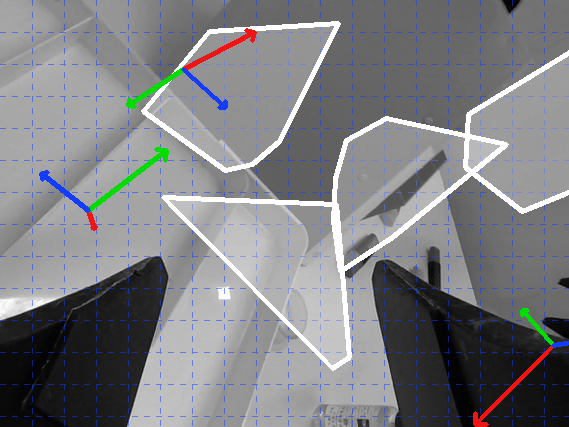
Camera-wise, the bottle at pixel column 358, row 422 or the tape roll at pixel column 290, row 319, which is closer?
The bottle, by the look of it.
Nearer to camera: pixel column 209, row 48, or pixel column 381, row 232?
Should be pixel column 209, row 48.
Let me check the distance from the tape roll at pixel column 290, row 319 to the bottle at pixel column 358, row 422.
It's about 115 millimeters.
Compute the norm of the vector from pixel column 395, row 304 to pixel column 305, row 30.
Looks like 302 millimeters.
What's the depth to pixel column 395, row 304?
It's 119 millimeters away.
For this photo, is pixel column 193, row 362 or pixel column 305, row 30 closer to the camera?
It looks like pixel column 193, row 362 is nearer.
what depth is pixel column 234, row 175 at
Its depth is about 362 millimeters.
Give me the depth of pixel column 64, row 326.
Around 83 millimeters.
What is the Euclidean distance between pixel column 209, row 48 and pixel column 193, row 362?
Just about 270 millimeters.
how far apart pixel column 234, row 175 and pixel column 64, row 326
286 millimeters or so.
